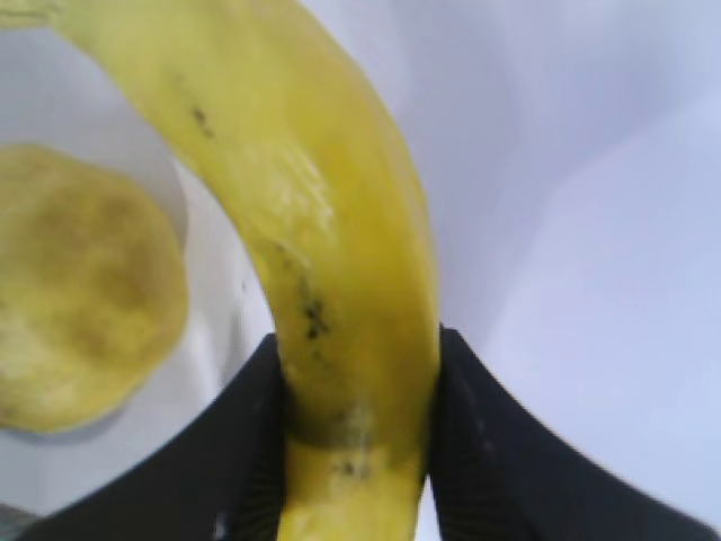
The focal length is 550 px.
direct distance pixel [435, 100]–the yellow banana seen at [327, 260]:
9cm
lens-to-pixel [643, 452] distance:
18cm
real distance pixel [94, 135] to pixel [193, 53]:
10cm
